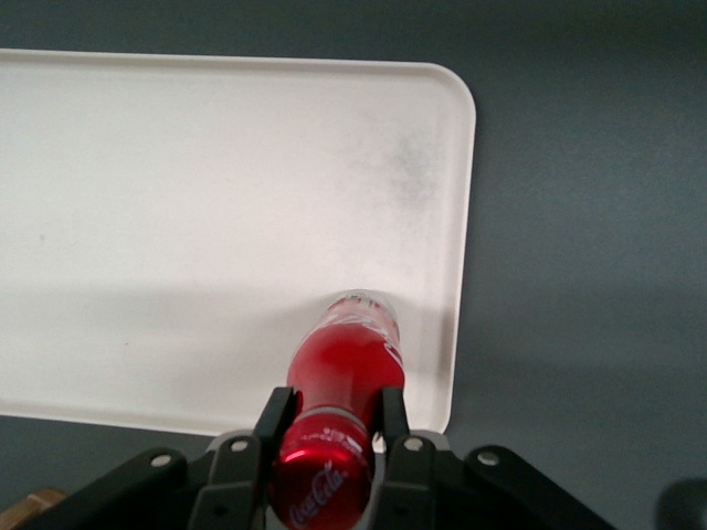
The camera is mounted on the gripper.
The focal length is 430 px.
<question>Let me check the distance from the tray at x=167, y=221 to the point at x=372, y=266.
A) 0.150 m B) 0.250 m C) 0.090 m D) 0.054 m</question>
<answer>A</answer>
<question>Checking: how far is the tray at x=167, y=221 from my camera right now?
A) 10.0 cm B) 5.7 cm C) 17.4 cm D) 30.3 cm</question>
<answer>D</answer>
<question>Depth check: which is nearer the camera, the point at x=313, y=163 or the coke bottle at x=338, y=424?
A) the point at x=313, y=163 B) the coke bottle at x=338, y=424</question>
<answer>B</answer>
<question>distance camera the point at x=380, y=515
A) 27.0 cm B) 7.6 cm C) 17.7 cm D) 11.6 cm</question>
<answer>B</answer>
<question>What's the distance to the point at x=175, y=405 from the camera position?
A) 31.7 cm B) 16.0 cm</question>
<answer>A</answer>
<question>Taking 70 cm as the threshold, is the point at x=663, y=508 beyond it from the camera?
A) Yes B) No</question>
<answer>B</answer>
